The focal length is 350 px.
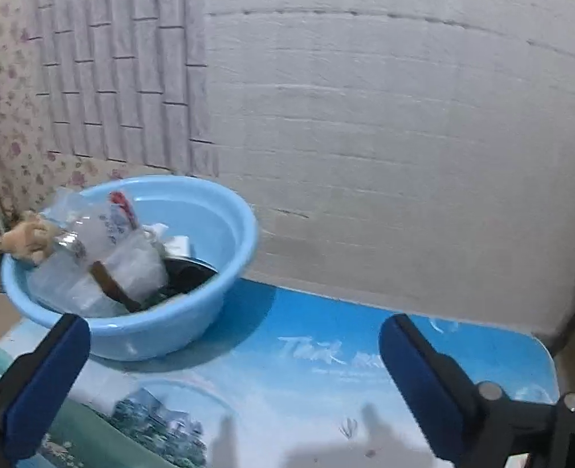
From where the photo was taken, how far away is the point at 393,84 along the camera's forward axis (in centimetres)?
63.4

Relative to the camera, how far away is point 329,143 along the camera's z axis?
0.739 m

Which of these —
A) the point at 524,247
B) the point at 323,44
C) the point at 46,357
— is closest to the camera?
the point at 46,357

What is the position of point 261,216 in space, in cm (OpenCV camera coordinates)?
(-6.7, -4.4, 89.2)

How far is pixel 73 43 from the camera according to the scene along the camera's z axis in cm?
72.2

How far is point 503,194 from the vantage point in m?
0.689

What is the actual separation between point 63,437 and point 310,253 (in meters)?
0.754

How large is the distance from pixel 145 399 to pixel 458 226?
746 millimetres

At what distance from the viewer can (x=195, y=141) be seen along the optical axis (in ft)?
2.686

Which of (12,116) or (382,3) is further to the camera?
(12,116)

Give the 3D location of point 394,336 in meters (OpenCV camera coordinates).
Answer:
(0.033, 0.031, 0.101)

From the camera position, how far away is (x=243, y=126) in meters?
0.766

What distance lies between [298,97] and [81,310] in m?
0.611

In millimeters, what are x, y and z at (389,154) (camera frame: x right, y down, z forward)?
(223, -166, 718)

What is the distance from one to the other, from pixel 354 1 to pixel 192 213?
511 millimetres

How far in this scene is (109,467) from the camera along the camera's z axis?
19.7 centimetres

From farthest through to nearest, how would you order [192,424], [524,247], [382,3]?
[524,247] > [382,3] > [192,424]

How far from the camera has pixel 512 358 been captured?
298 mm

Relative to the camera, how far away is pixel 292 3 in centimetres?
58.5

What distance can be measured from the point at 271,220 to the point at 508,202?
0.591 metres

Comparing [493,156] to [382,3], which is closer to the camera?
[382,3]

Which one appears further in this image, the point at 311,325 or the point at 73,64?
the point at 73,64

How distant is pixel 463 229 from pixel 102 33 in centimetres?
101.9
